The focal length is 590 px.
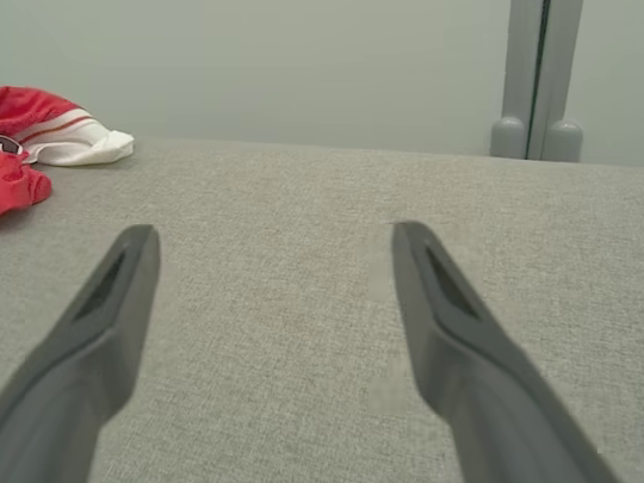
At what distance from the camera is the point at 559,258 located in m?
0.35

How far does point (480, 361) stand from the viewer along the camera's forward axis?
0.08m

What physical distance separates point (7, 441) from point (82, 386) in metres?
0.01

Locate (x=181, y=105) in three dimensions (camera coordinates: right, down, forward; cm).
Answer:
(-22.3, -21.5, 90.2)

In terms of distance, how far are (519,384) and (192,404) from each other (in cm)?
22.7

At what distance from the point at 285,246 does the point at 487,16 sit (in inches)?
19.07

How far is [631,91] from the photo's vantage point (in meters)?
0.72

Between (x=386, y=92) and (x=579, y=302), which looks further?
(x=386, y=92)

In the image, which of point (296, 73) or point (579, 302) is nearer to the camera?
point (579, 302)

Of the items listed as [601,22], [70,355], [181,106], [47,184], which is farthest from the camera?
[181,106]

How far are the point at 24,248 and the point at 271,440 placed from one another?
0.24 m

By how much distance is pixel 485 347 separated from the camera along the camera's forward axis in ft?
0.27

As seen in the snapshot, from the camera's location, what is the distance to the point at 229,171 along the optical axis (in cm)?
46.1

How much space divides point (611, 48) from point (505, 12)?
0.12m

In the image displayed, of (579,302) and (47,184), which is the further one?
(47,184)

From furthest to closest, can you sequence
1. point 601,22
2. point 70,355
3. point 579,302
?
point 601,22, point 579,302, point 70,355

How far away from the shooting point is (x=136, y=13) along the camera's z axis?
32.61 inches

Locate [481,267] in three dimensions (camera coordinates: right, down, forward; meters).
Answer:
(0.087, 0.014, 0.343)

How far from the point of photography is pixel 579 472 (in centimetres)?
6.9

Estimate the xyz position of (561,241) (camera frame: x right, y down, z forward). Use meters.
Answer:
(0.137, -0.001, 0.360)

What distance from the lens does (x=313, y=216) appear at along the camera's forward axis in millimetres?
397

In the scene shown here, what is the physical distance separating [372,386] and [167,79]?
728 mm

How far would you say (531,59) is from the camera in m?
0.73
